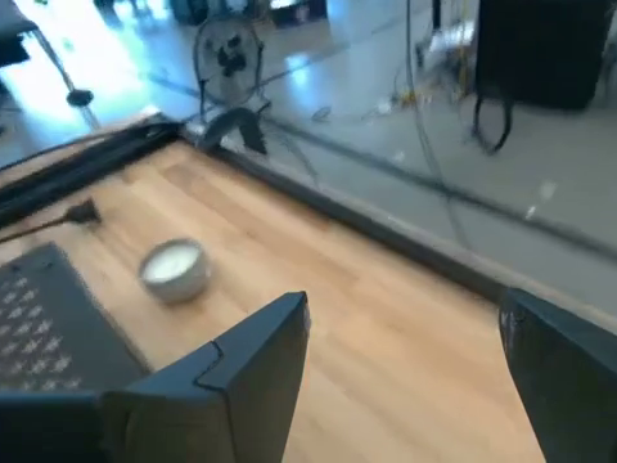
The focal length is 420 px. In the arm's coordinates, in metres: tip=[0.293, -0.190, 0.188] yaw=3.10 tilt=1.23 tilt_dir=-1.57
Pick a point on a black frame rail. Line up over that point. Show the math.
Black frame rail: pixel (345, 211)
Where the gripper would land: below the image
Error right in the image: about -0.060 m
Error up in the image: about 0.293 m
Image right, in the arm's axes = (cos(yaw), sin(yaw)) = (cos(3.10), sin(3.10)) = (-0.999, 0.042)
Image up, in the arm's axes = (-sin(yaw), cos(yaw)) = (-0.042, -0.999)
Move = error right * image right + error up * image up = -0.060 * (-0.999, 0.042) + 0.293 * (-0.042, -0.999) = (0.048, -0.295) m
Target = tip + move = (0.293, -0.190) + (0.048, -0.295) = (0.341, -0.485) m
Length of the move = sqrt(0.048^2 + (-0.295)^2) = 0.299 m
Lined up before moving (within 0.02 m)? 0.299 >= 0.02, so no
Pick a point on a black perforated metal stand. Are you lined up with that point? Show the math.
Black perforated metal stand: pixel (18, 320)
Where the gripper would land: below the image
Error right in the image: about -0.205 m
Error up in the image: about 0.065 m
Image right, in the arm's axes = (cos(yaw), sin(yaw)) = (cos(3.10), sin(3.10)) = (-0.999, 0.042)
Image up, in the arm's axes = (-sin(yaw), cos(yaw)) = (-0.042, -0.999)
Move = error right * image right + error up * image up = -0.205 * (-0.999, 0.042) + 0.065 * (-0.042, -0.999) = (0.202, -0.074) m
Target = tip + move = (0.293, -0.190) + (0.202, -0.074) = (0.495, -0.264) m
Length of the move = sqrt(0.202^2 + (-0.074)^2) = 0.215 m
Lined up (within 0.02 m)? 0.215 >= 0.02, so no
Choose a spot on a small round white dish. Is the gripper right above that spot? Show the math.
Small round white dish: pixel (171, 269)
Where the gripper would land: below the image
Error right in the image: about -0.220 m
Error up in the image: about 0.206 m
Image right, in the arm's axes = (cos(yaw), sin(yaw)) = (cos(3.10), sin(3.10)) = (-0.999, 0.042)
Image up, in the arm's axes = (-sin(yaw), cos(yaw)) = (-0.042, -0.999)
Move = error right * image right + error up * image up = -0.220 * (-0.999, 0.042) + 0.206 * (-0.042, -0.999) = (0.211, -0.215) m
Target = tip + move = (0.293, -0.190) + (0.211, -0.215) = (0.504, -0.405) m
Length of the move = sqrt(0.211^2 + (-0.215)^2) = 0.301 m
Lined up (within 0.02 m)? 0.301 >= 0.02, so no
